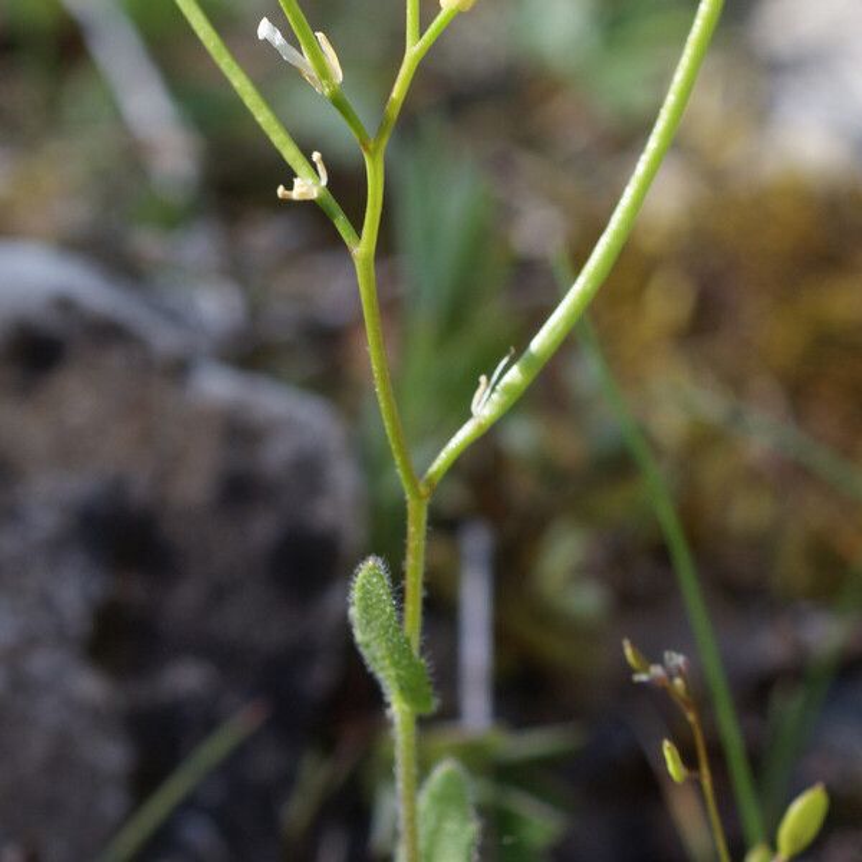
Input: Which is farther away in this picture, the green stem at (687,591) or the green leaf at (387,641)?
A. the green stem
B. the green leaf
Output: A. the green stem
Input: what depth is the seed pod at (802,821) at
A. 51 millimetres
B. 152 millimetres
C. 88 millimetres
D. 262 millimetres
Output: B. 152 millimetres
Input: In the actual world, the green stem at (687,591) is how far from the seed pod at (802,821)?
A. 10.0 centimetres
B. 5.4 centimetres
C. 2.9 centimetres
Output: C. 2.9 centimetres
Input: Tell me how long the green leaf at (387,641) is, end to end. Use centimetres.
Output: 1.2 centimetres
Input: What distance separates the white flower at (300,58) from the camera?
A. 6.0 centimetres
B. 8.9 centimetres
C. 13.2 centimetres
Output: C. 13.2 centimetres
